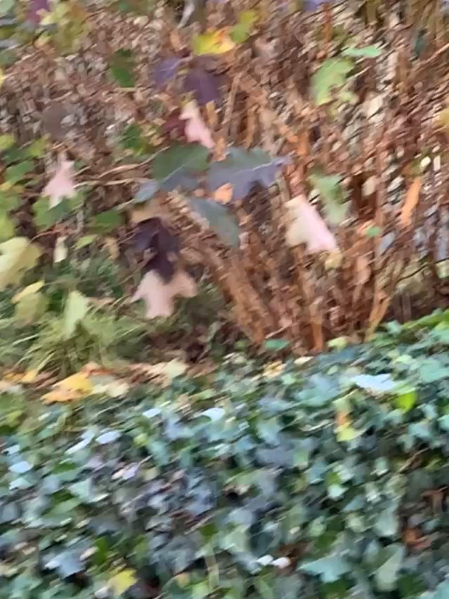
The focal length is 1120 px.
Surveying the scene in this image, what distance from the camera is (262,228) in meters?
3.25

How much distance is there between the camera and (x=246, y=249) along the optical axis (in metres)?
3.23

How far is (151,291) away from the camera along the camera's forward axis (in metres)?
2.85

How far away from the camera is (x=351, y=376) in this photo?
7.77 feet

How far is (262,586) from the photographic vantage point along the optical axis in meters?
1.94

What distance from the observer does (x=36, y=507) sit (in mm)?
1890

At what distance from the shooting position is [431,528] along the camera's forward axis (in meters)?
2.12

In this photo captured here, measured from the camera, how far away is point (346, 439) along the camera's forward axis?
2.17 metres

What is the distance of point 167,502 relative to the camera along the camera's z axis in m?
2.00
